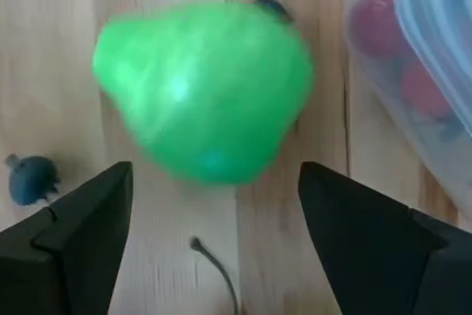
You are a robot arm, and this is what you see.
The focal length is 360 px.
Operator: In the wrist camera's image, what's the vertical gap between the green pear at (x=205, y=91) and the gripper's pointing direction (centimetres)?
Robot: A correction of 3.1 cm up.
